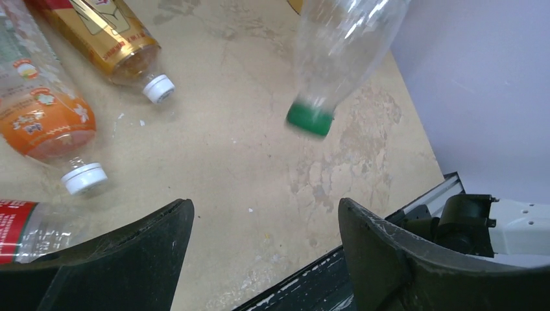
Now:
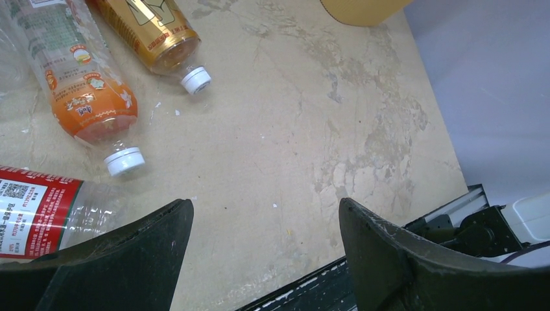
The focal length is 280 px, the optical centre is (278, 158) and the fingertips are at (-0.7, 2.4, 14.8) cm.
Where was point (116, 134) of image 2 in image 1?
[73, 150]
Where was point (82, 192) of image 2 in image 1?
[35, 215]
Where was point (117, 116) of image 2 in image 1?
[72, 132]
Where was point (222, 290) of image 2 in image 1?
[200, 301]
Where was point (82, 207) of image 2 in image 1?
[36, 231]
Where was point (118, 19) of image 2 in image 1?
[68, 29]
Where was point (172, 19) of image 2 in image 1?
[127, 26]
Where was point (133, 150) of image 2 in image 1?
[93, 166]
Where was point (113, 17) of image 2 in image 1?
[63, 27]
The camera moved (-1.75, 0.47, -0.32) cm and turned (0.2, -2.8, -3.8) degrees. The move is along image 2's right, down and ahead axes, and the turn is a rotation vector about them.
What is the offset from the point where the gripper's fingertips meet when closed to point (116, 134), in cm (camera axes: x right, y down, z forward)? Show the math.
Same point in image 1: (73, 150)
Lens distortion: small
Without the rotation = (73, 150) rotated by (-0.2, 2.8, 3.8) degrees = (94, 139)
Parallax in x = 94 - 116 = -22 px
Pixels from centre = 94 - 278 = -184 px
Depth = (focal length * move right - pixels from centre * move ahead) / parallax = (280 * (-1.75) - (-184) * (-0.32)) / (-22) = (-490 - 58.88) / (-22) = -548.88 / (-22) = 24.9 cm
Right of the camera = (x - centre x) * depth / focal length = (116 - 278) * 24.9 / 280 = -14.4 cm
Down from the camera = (y - centre y) * depth / focal length = (134 - 158) * 24.9 / 280 = -2.1 cm
Offset = (right, down, depth) - fingertips = (-14.4, -2.1, 24.9) - (-0.7, 2.4, 14.8) = (-13.7, -4.5, 10.1) cm
If I closed now, would that point be between the fingertips? no
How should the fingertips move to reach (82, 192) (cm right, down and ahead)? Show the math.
Same point in image 1: (35, 215)
Lens distortion: small
Without the rotation = (35, 215) rotated by (-0.2, 2.8, 3.8) degrees = (55, 199)
Parallax in x = 55 - 82 = -27 px
Pixels from centre = 55 - 278 = -223 px
Depth = (focal length * move right - pixels from centre * move ahead) / parallax = (280 * (-1.75) - (-223) * (-0.32)) / (-27) = (-490 - 71.36) / (-27) = -561.36 / (-27) = 20.8 cm
Right of the camera ≈ -14.8 cm
Down from the camera ≈ 2.5 cm
Offset = (right, down, depth) - fingertips = (-14.8, 2.5, 20.8) - (-0.7, 2.4, 14.8) = (-14.1, 0.1, 6.0) cm
If I closed now, would that point be between the fingertips? no
